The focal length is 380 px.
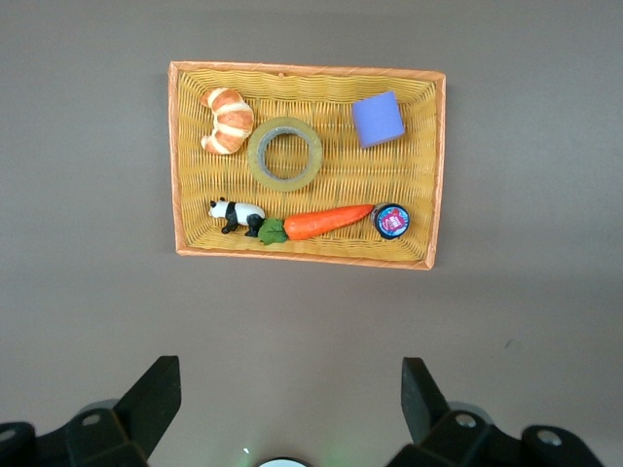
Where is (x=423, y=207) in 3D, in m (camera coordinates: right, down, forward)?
(0.166, -0.046, 0.573)

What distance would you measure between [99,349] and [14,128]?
40.6cm

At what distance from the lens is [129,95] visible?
61.0 centimetres

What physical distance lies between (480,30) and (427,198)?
27.1 centimetres

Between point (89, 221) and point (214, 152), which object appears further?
point (89, 221)

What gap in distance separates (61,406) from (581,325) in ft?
3.110

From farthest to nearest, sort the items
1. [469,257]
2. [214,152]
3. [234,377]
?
[234,377] > [469,257] > [214,152]

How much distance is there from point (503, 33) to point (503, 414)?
0.636 m

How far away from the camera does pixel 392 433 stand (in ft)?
2.238

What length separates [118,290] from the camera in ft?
2.175

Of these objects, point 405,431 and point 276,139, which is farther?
point 405,431

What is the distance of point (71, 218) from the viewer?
2.120 feet

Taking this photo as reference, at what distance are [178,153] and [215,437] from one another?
519 mm

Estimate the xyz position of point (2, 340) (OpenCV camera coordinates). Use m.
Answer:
(-0.574, 0.188, 0.688)

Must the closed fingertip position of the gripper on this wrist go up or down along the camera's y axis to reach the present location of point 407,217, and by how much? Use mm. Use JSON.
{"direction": "up", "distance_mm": 91}

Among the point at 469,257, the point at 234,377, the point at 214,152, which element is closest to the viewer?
the point at 214,152

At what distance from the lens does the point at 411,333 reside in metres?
0.650

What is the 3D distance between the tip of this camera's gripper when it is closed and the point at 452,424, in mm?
78

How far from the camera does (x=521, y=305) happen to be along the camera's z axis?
2.079 ft

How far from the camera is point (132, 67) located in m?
0.603

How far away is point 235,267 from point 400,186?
0.307 m

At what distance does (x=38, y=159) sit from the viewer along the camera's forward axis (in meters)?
0.632

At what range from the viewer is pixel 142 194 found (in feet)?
2.081

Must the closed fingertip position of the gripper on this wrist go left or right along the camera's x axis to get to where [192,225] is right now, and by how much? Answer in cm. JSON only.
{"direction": "left", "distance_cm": 18.4}

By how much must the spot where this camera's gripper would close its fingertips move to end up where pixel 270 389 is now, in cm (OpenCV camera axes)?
(-7.0, 21.3, 51.6)

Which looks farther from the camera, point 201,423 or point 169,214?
point 201,423

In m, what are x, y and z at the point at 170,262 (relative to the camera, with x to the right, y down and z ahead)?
(-0.248, 0.042, 0.650)
